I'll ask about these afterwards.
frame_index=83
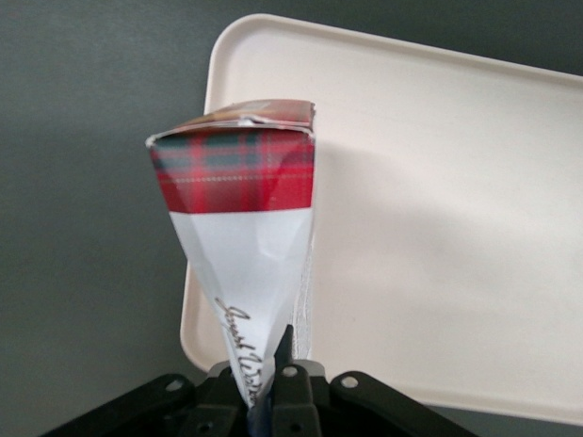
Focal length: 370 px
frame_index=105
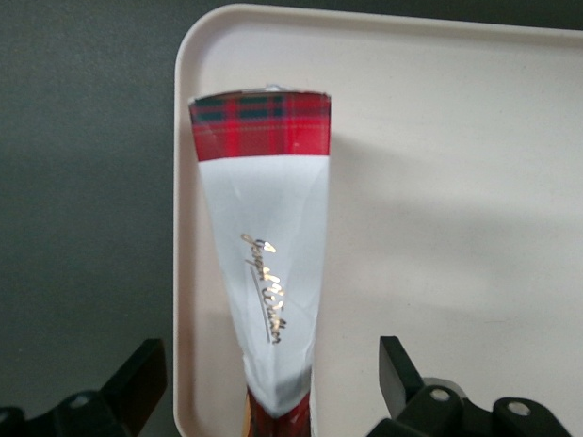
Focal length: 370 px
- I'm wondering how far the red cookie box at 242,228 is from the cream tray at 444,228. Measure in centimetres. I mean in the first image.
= 22.6
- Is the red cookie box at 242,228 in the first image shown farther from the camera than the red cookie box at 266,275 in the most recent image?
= No
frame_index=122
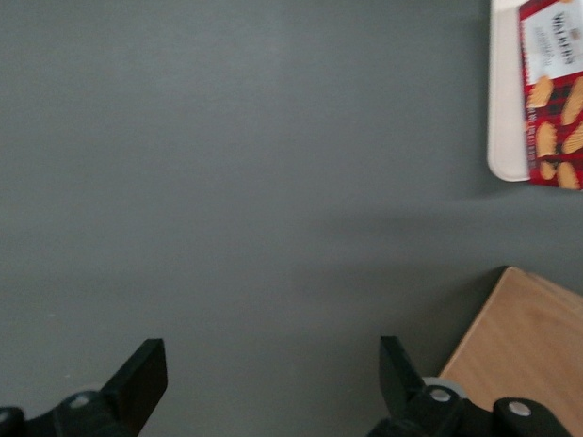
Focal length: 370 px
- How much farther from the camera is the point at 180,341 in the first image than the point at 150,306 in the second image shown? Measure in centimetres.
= 7.0
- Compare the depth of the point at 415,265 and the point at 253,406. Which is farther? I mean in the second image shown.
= point at 415,265
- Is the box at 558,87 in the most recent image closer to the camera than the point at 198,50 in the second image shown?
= No
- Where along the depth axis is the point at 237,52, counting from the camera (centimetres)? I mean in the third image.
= 46.2
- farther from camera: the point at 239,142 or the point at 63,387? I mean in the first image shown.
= point at 63,387
